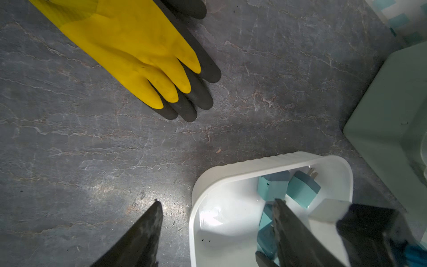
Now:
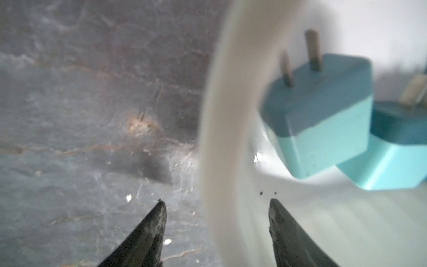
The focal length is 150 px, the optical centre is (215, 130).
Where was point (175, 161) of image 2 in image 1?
hidden
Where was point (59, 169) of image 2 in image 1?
[85, 234]
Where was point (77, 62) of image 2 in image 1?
[114, 188]
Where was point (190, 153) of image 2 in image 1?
hidden
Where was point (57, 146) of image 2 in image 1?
[90, 222]
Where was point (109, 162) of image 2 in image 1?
[112, 229]
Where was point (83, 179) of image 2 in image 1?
[95, 240]
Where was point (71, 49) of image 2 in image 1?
[114, 184]
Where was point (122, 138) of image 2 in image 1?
[122, 216]
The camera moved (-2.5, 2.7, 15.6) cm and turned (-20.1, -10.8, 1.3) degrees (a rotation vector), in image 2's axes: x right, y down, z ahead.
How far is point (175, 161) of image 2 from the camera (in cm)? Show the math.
Match in image 1: hidden, so can't triangulate
Depth ≈ 9.8 cm
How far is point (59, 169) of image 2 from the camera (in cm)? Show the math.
Match in image 1: (85, 234)
Lens distortion: small, but non-square pixels can throw off triangulation
Depth ≈ 9.2 cm
